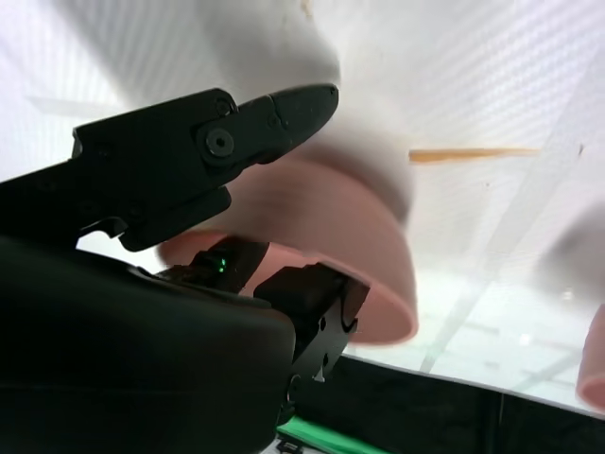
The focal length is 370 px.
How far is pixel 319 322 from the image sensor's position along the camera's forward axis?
0.115 meters

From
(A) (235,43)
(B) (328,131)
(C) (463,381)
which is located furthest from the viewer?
(C) (463,381)

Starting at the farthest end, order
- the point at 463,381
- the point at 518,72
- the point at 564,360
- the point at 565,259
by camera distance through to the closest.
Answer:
the point at 463,381
the point at 564,360
the point at 565,259
the point at 518,72

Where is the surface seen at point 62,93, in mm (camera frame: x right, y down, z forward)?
(-129, -73, 197)

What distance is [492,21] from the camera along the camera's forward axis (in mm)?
107

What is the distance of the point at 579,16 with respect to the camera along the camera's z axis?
10.0 cm

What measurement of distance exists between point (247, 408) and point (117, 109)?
17.7cm

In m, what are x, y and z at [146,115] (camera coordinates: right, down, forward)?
(-0.033, -0.024, 0.078)

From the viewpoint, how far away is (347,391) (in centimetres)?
70.0

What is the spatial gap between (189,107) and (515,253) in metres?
0.186

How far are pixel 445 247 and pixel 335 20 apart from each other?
0.469 ft

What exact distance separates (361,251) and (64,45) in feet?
0.527

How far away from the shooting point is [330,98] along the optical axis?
0.379ft

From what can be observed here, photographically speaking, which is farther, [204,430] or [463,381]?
[463,381]

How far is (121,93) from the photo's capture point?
7.18 inches

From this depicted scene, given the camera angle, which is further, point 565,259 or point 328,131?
point 565,259

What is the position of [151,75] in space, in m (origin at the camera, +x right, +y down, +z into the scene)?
(-0.069, -0.069, 0.166)

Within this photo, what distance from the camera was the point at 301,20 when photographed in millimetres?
124

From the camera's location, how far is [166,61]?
0.157m

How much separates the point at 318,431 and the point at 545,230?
0.638 metres

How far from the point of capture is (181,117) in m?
0.082

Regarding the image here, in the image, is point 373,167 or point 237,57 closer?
point 237,57

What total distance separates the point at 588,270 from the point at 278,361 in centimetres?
18.9
